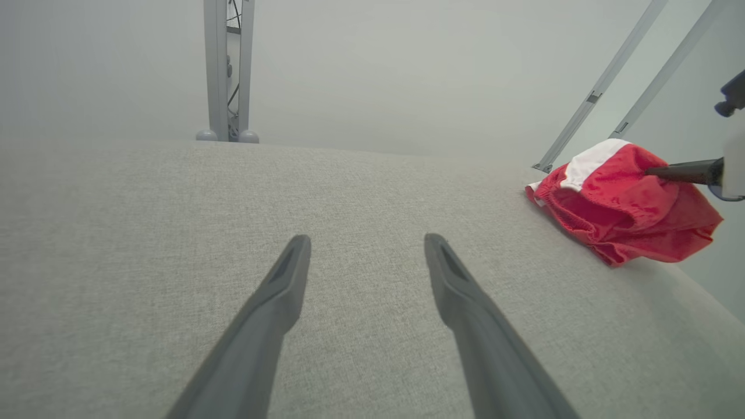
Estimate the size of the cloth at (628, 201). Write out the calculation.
Real span ≈ 13.0 cm
Endpoints: (590, 248), (663, 160)
Apparent span = sqrt((663 - 590)^2 + (248 - 160)^2) = 114 px
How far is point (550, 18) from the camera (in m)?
0.653
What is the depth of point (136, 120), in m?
0.490
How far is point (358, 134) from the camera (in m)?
0.683
